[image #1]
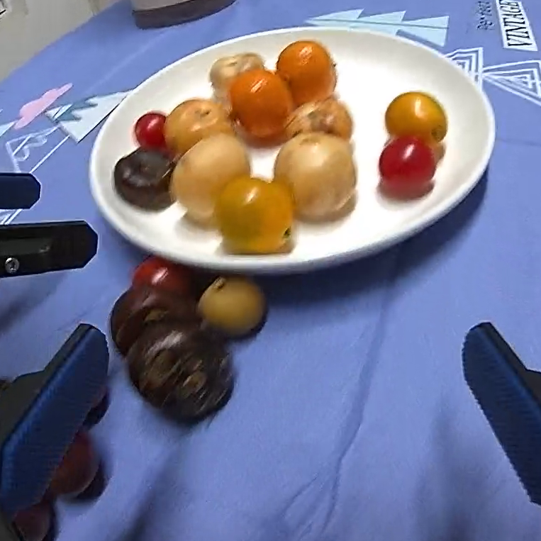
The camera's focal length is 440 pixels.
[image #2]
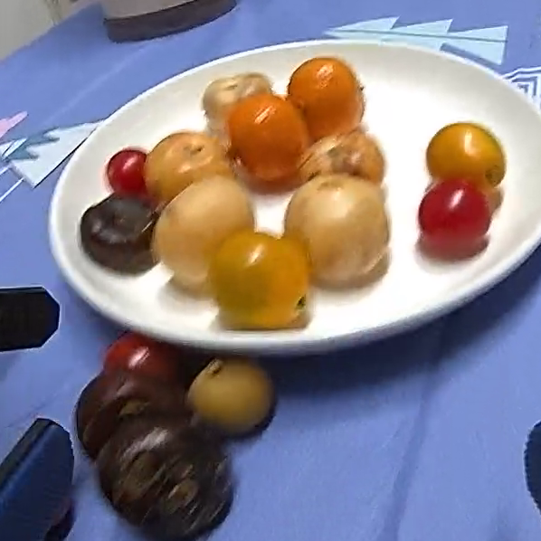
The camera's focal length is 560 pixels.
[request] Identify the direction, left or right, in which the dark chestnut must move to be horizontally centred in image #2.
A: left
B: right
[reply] B
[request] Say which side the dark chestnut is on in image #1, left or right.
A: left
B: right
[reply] A
